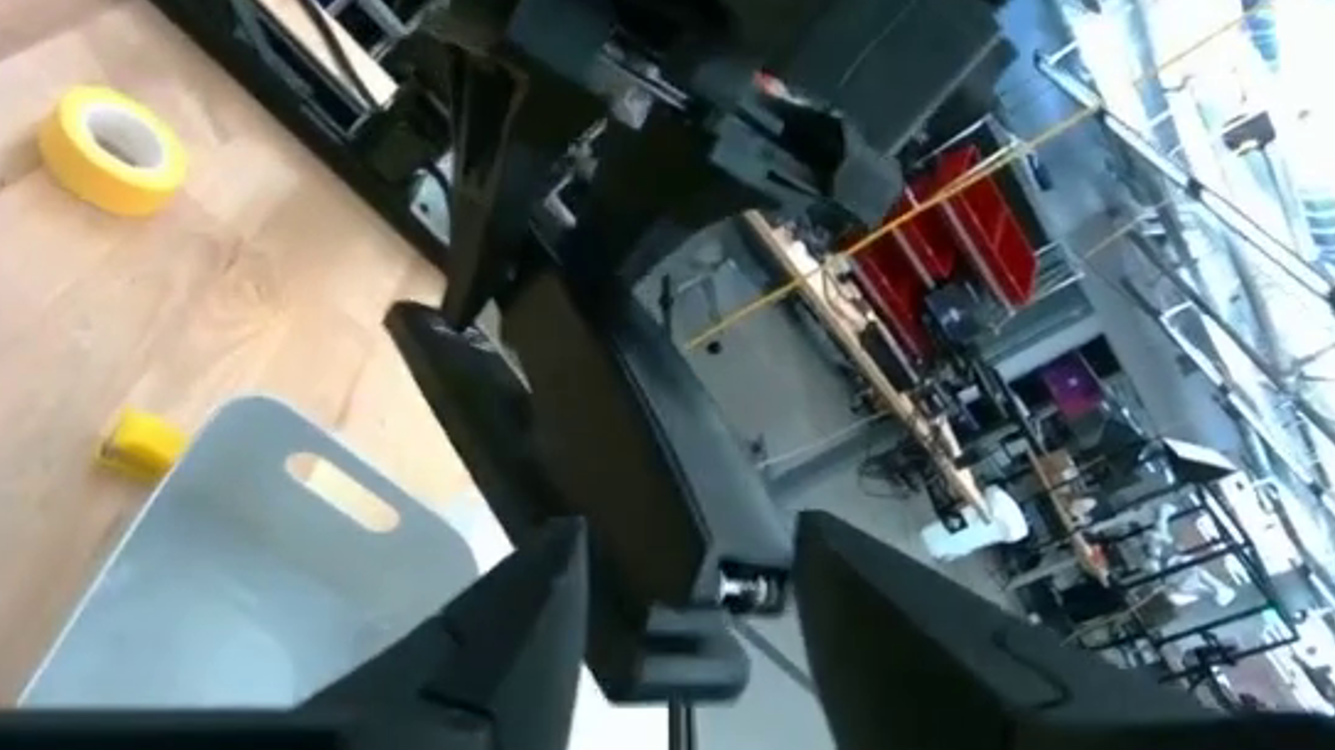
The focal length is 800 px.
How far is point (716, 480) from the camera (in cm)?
16.2
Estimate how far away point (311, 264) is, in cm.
50.5
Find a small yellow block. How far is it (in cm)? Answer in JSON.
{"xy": [146, 443], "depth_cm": 33.4}
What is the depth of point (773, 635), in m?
2.807
